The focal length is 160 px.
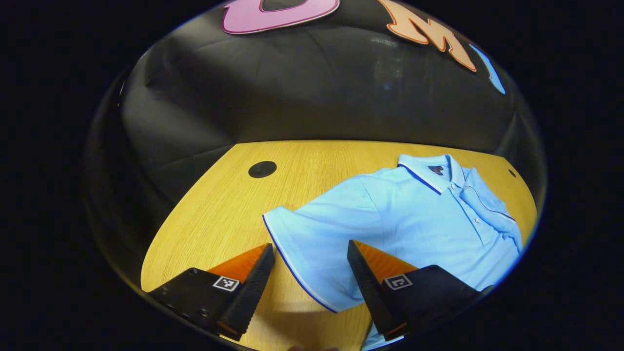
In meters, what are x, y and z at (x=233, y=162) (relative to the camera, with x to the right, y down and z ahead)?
(-0.160, -0.040, 0.288)

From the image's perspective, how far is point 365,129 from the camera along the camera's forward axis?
0.319m

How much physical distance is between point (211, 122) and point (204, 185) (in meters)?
0.201

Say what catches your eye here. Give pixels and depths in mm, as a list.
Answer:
- light blue short-sleeved polo shirt (414, 214): 164 mm
- yellow wood-grain table (219, 209): 181 mm

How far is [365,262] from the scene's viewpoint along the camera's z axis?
10.1cm

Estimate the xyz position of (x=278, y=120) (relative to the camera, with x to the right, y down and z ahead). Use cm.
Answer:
(-7.5, -15.0, 32.0)

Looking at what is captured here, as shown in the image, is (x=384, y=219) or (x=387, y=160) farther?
(x=387, y=160)

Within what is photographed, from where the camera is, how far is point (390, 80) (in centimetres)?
23.2

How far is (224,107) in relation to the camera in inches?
11.40

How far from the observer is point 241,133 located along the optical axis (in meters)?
0.345

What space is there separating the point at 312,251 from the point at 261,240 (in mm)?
55

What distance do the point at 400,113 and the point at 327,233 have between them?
1.049ft

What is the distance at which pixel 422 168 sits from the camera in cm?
23.0

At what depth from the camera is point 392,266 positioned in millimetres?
87

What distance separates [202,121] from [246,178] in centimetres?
24.3

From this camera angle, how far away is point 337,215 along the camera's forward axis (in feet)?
0.562

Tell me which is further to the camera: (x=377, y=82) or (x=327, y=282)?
(x=377, y=82)

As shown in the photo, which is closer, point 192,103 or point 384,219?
point 384,219
